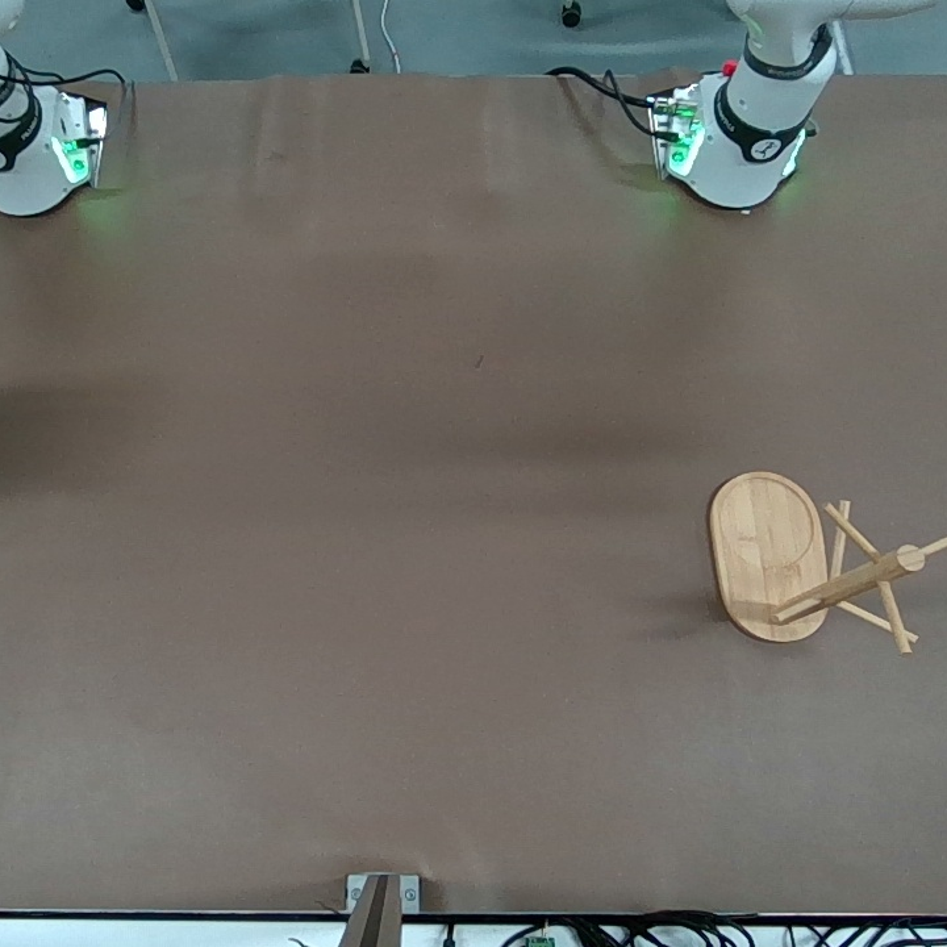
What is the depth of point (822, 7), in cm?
97.6
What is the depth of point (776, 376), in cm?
118.4
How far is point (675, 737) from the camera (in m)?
1.016
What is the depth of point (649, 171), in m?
1.309
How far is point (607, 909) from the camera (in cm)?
96.2
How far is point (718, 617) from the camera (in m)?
1.063
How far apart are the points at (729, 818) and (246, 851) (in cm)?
55.5
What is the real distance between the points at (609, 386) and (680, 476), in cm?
15.7
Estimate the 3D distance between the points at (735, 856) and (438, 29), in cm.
232.6
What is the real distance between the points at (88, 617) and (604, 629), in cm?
64.7
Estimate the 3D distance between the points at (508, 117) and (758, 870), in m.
1.094
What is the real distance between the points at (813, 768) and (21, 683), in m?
0.953
